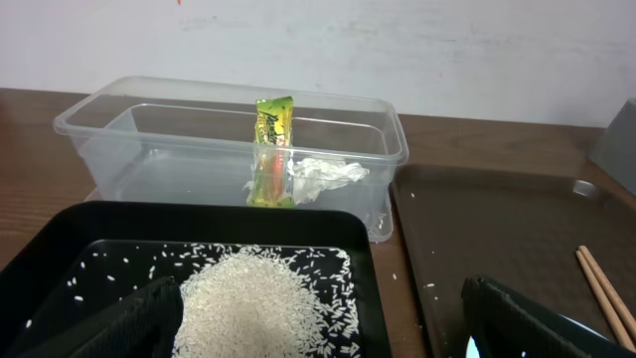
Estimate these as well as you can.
Estimate the depth separation of the point at (204, 40) relative to the point at (128, 213).
From the viewpoint, the point at (204, 40) is farther than the point at (128, 213) by approximately 24.5 cm.

Estimate the depth separation of the point at (416, 135) relative to the point at (586, 340).
From the viewpoint, the point at (416, 135) is farther than the point at (586, 340) by approximately 48.7 cm.

Estimate the depth separation of the point at (454, 153) relative to the point at (171, 102).
From the viewpoint, the point at (454, 153) is farther than the point at (171, 102) by approximately 11.4 cm.

